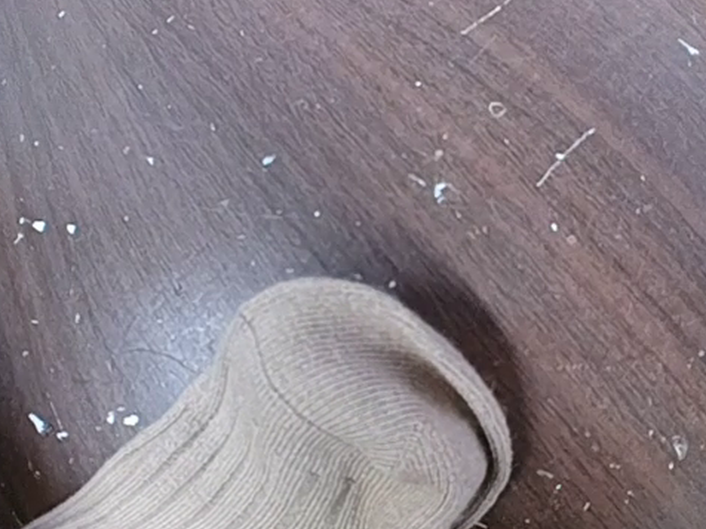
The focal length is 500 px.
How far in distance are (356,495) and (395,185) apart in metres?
0.06

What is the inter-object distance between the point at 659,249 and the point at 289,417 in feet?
0.26

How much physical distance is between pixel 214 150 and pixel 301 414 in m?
0.07

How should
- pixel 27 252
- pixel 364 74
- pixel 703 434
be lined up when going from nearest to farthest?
pixel 703 434, pixel 364 74, pixel 27 252

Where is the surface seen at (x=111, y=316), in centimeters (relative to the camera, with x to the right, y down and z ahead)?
(-6.2, 1.3, 11.9)

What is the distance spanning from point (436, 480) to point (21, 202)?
0.471 ft

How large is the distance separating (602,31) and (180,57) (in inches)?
4.26

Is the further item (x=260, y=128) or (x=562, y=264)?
(x=260, y=128)

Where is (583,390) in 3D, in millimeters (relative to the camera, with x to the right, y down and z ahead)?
(44, 24, 88)

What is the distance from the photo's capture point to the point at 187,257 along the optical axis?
4.52 inches

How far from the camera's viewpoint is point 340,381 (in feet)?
0.29

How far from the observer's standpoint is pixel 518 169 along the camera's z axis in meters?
0.10

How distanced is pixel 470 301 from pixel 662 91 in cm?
6.4

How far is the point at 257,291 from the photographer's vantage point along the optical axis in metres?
0.11

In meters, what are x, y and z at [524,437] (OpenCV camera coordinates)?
(0.033, 0.033, 0.089)

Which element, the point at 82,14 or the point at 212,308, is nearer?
the point at 212,308

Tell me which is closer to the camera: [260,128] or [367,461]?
[367,461]

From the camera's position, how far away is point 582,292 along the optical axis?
0.298 feet

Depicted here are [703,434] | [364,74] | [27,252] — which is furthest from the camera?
[27,252]

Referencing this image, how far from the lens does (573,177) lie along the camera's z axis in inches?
3.73

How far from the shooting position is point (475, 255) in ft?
0.32

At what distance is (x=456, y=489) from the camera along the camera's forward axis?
8.2 cm

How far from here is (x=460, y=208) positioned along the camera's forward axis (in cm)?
10.0
